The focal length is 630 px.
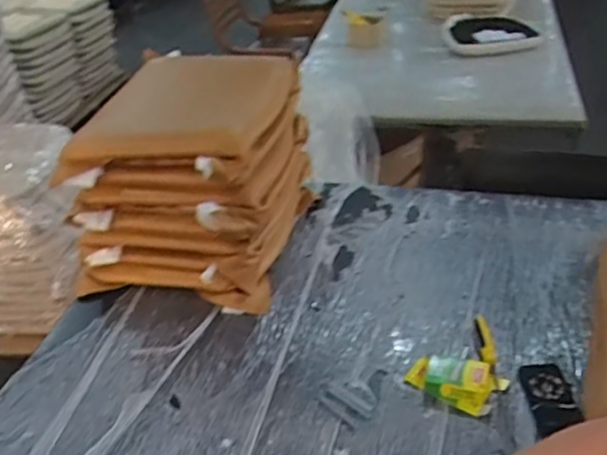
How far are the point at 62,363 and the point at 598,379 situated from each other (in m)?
1.043

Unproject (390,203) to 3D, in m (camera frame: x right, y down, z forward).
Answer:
(0.234, -0.063, 1.694)

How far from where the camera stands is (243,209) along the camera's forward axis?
4.414ft

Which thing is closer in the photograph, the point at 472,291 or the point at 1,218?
the point at 472,291

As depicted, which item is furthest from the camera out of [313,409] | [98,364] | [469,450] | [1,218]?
[1,218]

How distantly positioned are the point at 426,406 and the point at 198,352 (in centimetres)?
48.4

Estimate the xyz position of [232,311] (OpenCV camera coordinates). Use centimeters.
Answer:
(-16.1, 19.1, 144.7)

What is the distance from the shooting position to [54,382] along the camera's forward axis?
1277 millimetres

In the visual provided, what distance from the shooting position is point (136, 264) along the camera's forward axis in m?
1.480

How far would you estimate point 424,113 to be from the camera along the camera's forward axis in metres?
2.455

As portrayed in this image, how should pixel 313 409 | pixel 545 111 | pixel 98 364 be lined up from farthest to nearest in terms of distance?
pixel 545 111
pixel 98 364
pixel 313 409

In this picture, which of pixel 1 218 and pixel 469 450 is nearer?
pixel 469 450

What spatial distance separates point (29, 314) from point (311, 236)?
3.959 feet

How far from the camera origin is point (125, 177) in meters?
1.380

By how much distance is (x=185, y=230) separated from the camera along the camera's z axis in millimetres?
1383

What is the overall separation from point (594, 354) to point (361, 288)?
50.2 cm

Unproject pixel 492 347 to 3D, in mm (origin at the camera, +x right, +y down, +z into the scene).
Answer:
(380, 241, 1270)

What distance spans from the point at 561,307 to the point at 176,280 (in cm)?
85.3

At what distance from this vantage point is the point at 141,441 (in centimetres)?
116.5

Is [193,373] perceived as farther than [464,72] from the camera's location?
No

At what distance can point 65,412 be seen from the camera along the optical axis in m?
1.216

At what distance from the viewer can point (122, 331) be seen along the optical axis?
4.551ft

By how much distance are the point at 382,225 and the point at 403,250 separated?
13.8cm
